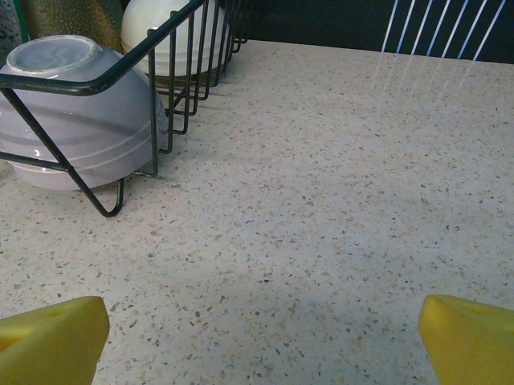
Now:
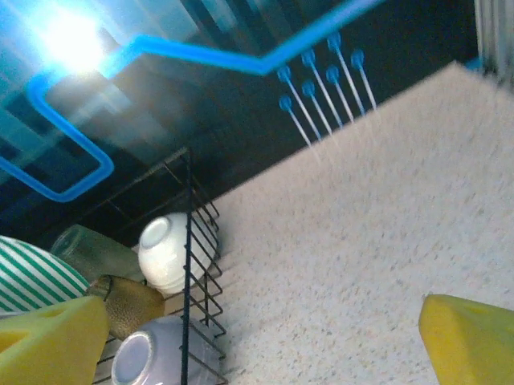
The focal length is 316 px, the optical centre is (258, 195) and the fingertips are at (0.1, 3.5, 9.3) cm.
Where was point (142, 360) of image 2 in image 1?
[69, 59]
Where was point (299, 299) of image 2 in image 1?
[291, 158]
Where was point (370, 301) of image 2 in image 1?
[379, 200]
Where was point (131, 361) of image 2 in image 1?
[51, 54]
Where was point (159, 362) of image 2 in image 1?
[90, 73]
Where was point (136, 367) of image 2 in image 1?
[55, 61]
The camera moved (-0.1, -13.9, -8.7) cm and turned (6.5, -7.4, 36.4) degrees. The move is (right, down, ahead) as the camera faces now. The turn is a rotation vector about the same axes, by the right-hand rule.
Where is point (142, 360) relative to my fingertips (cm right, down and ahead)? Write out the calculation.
Same point in image 1: (69, 59)
Lens distortion: small
Without the rotation = (69, 59) rotated by (-6.5, 7.4, -36.4) degrees = (93, 218)
Parallax in y = 218 - 360 = -142 px
Pixels from centre = 218 - 195 = 23 px
Depth = (focal length × move down - pixels from centre × move ahead) / parallax = (316 × (-13.9) - 23 × (-8.7)) / (-142) = (-4392.4 - (-200.1)) / (-142) = -4192.3 / (-142) = 29.5 cm
Right of the camera ≈ -10.9 cm
Down from the camera ≈ 15.6 cm
From the fingertips = (right, down, depth) - fingertips = (-10.9, 15.6, 29.5) - (0.1, 3.5, 9.3) = (-11.0, 12.1, 20.2) cm
Would the fingertips close on that exact spot? no
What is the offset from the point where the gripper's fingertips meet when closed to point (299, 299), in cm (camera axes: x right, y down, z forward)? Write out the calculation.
Same point in image 1: (291, 158)
Lens distortion: small
Without the rotation = (291, 158) rotated by (-6.5, 7.4, -36.4) degrees = (312, 166)
Parallax in y = 166 - 299 = -133 px
Pixels from centre = 166 - 195 = -29 px
Depth = (focal length × move down - pixels from centre × move ahead) / parallax = (316 × (-13.9) - (-29) × (-8.7)) / (-133) = (-4392.4 - 252.3) / (-133) = -4644.7 / (-133) = 34.9 cm
Right of the camera = (x - centre x) × depth / focal length = (299 - 258) × 34.9 / 316 = 4.5 cm
Down from the camera = (y - centre y) × depth / focal length = (299 - 195) × 34.9 / 316 = 11.5 cm
From the fingertips = (right, down, depth) - fingertips = (4.5, 11.5, 34.9) - (0.1, 3.5, 9.3) = (4.4, 8.0, 25.6) cm
Would the fingertips close on that exact spot? no
